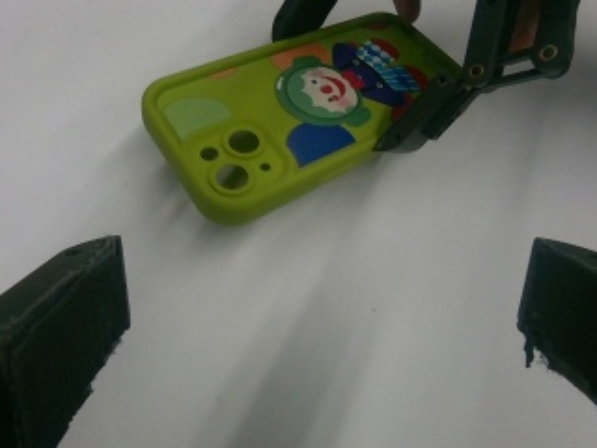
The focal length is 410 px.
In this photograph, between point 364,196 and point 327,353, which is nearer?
point 327,353

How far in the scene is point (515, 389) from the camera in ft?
0.546

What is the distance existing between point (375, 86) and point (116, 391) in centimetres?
16.6

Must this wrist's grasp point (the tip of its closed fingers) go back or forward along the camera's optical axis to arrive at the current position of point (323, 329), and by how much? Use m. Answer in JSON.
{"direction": "forward", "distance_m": 0.053}

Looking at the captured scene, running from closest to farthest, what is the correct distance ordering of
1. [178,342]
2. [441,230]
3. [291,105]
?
[178,342], [291,105], [441,230]

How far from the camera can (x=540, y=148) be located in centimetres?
24.0

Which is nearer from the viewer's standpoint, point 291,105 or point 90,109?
point 291,105

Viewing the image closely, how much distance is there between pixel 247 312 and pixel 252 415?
0.038 m

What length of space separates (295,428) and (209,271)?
69mm

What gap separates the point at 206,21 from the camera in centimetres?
25.1

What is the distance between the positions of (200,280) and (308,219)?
0.188ft

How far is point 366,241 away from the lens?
19.0 cm

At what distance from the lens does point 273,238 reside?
18.3 cm

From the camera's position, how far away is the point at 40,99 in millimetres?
201

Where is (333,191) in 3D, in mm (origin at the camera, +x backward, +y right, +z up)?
(-201, 17, 16)

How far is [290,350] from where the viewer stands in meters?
0.160

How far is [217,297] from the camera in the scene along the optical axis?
16.5 cm

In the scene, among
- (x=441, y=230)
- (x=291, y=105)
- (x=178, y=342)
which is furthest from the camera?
(x=441, y=230)

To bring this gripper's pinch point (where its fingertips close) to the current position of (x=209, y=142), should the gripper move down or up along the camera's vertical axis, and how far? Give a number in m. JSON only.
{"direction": "up", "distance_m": 0.039}

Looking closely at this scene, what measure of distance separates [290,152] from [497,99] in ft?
0.545

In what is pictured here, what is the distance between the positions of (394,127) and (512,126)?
0.123 m

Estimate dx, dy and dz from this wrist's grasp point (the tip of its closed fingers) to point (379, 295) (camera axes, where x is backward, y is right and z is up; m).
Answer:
(-0.065, 0.028, -0.025)

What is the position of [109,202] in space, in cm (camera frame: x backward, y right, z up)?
(-17.9, -8.5, 1.0)

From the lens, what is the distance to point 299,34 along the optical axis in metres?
0.199

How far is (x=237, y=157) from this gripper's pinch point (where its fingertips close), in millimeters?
62

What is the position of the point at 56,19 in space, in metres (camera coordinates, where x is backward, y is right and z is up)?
(-0.232, -0.143, 0.121)

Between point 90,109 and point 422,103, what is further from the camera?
point 90,109
